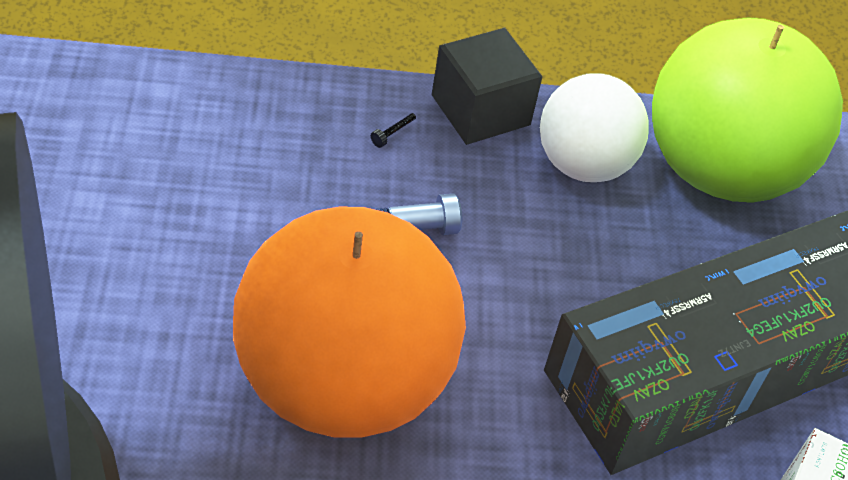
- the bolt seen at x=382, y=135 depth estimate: 20.4 in
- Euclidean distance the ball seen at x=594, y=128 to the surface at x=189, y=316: 6.5 in
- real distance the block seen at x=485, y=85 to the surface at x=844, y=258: 5.9 in
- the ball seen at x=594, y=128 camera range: 19.3 in
